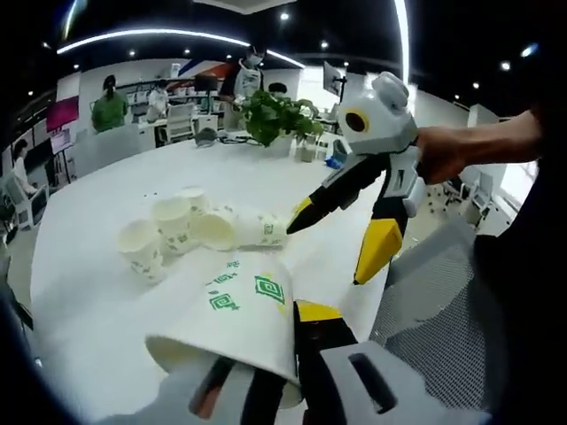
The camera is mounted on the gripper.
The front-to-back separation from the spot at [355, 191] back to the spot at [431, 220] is 215.9 cm.
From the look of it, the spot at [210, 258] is 30.1 cm from the camera.
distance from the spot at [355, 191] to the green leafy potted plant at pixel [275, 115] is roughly 61.7 cm
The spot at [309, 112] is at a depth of 75.5 cm.
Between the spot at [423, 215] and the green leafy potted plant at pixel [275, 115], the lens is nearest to the green leafy potted plant at pixel [275, 115].
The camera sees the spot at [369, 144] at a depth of 17.7 cm.
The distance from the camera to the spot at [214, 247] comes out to 32.0 cm.
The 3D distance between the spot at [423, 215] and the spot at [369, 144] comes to 314.6 cm.
